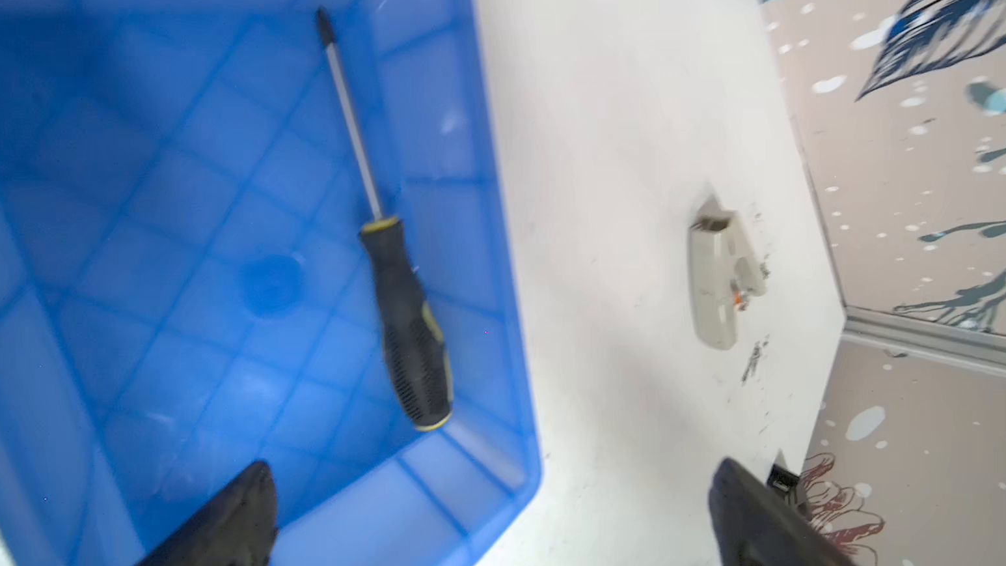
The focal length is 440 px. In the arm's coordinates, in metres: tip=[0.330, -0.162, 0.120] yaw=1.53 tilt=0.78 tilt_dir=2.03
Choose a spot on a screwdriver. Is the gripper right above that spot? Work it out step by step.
Screwdriver: at (417, 359)
Where the gripper would land: (318, 340)
Gap right in the picture ~ 0.029 m
Gap up in the picture ~ -0.008 m
Picture right, in the arm's axes = (cos(yaw), sin(yaw)) = (cos(1.53), sin(1.53)) = (0.041, 0.999)
Picture up, in the arm's axes = (-sin(yaw), cos(yaw)) = (-0.999, 0.041)
Move = gap right * picture right + gap up * picture up = 0.029 * (0.041, 0.999) + (-0.008) * (-0.999, 0.041) = (0.009, 0.029) m
Goal = tip + move = (0.330, -0.162) + (0.009, 0.029) = (0.339, -0.133) m
Distance to move = sqrt(0.009**2 + 0.029**2) = 0.030 m
Lined up (within 0.02 m)? 0.030 >= 0.02, so no
